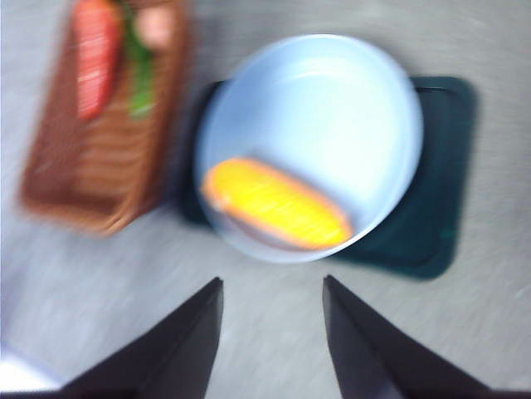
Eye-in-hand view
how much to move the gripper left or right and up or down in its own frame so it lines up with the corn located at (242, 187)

left 25 millimetres / down 32 millimetres

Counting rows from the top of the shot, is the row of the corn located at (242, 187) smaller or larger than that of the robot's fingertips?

smaller

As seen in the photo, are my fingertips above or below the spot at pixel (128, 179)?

below

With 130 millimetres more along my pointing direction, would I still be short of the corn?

yes

